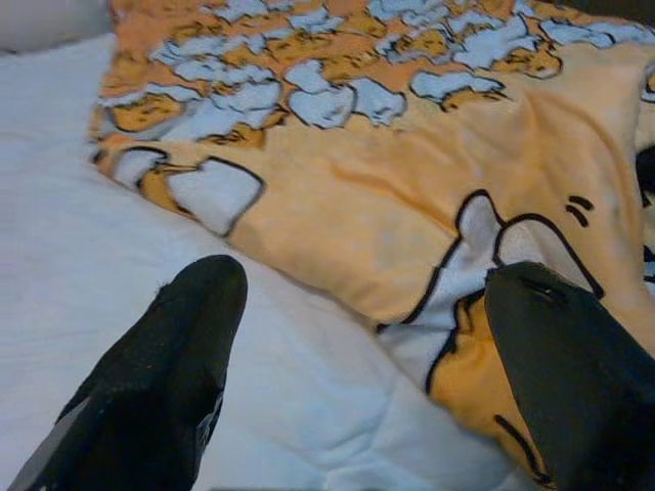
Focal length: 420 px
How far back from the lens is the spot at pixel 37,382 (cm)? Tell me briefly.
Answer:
Measured from the camera, the spot at pixel 37,382 is 31.0 cm away.
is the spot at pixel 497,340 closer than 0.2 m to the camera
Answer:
yes
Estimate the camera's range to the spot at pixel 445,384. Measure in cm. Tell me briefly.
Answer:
The camera is separated from the spot at pixel 445,384 by 27.4 cm.
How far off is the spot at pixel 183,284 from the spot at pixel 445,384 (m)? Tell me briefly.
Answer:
Between the spot at pixel 445,384 and the spot at pixel 183,284, the distance is 0.232 m.
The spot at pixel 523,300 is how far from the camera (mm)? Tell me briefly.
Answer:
From the viewpoint of this photo, the spot at pixel 523,300 is 85 mm away.
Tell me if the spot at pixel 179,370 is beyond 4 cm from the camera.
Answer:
yes
